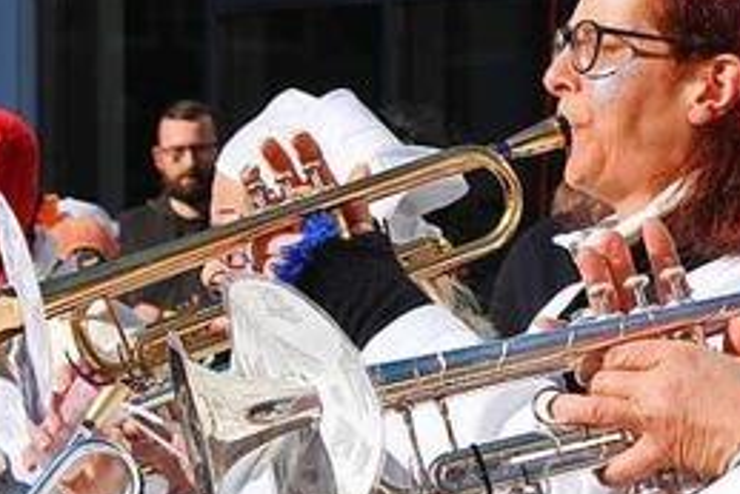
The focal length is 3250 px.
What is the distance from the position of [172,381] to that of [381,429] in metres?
0.57

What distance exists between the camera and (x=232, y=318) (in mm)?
3082

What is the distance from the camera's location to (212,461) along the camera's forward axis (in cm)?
304

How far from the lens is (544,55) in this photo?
42.5 feet

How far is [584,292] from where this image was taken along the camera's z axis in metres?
3.20

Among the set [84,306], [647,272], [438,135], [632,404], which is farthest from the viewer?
[438,135]

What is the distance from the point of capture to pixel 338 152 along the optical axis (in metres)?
4.24

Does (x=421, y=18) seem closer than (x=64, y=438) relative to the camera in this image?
No

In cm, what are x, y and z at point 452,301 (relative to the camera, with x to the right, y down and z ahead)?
(11, 7, 447)

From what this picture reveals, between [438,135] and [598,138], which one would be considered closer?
[598,138]

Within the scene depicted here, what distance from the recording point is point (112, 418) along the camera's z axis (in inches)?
150

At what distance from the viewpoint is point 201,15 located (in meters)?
14.4

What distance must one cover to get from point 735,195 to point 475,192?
166cm

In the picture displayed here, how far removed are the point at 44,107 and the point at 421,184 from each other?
11245mm

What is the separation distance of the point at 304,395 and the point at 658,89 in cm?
60

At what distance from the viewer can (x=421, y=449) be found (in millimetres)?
3236

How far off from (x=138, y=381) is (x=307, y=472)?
97 cm

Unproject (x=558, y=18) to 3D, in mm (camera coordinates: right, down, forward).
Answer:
(749, -907, 12905)

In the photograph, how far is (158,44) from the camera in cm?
1466

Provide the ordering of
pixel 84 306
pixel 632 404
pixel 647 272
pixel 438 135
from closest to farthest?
1. pixel 632 404
2. pixel 647 272
3. pixel 84 306
4. pixel 438 135

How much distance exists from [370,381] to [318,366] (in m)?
0.09

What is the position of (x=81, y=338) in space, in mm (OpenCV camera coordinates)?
(-352, 112, 3969)

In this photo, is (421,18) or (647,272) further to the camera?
(421,18)
